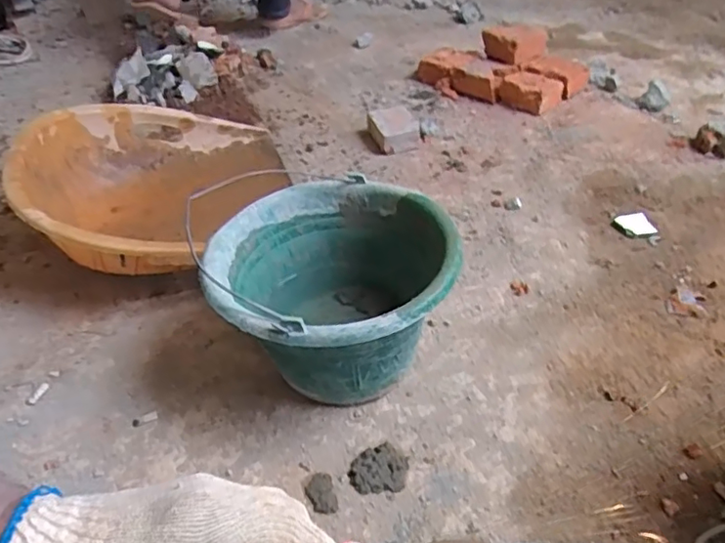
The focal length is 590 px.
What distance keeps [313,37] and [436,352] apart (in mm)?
978

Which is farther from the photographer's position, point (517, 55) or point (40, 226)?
point (517, 55)

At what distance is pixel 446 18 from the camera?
4.745 ft

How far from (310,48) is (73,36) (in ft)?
1.838

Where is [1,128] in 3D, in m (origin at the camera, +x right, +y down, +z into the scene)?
(-0.691, -0.274, 1.138)

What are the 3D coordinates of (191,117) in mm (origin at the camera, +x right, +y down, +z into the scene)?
(-287, -258, 996)

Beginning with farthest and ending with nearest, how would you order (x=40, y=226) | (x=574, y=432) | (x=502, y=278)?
(x=502, y=278) → (x=40, y=226) → (x=574, y=432)

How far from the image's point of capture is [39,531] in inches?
10.41

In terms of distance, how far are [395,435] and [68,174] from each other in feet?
2.079

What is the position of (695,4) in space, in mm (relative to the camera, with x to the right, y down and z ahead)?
(802, -644, 1432)

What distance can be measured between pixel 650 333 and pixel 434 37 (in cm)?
93.5

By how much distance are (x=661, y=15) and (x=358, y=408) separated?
128.5cm

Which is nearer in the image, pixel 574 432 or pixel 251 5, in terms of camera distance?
pixel 574 432

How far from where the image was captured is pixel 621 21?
4.559 ft

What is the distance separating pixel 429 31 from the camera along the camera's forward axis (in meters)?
1.417

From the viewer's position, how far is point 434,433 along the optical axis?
0.640 m

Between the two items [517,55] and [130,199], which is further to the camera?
[517,55]

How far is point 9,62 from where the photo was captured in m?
1.352

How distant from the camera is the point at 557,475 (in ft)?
1.956

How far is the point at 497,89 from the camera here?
44.66 inches

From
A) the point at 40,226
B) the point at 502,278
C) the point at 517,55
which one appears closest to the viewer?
the point at 40,226

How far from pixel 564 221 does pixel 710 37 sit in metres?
0.756

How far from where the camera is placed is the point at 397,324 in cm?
52.8
